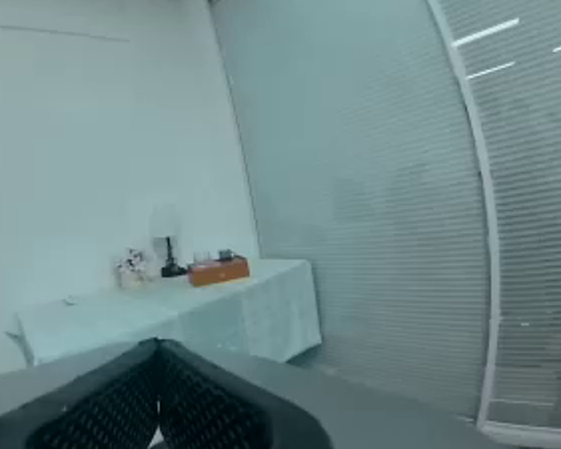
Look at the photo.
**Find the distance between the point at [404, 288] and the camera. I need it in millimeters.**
Around 1321 millimeters

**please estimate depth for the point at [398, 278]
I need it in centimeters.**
Around 132.9 centimeters

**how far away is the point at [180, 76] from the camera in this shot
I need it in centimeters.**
Around 169.5 centimeters

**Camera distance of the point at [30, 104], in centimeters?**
Around 96.7 centimeters

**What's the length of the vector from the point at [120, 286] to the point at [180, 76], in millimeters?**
Around 1326 millimeters

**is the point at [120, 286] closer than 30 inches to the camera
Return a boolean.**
False

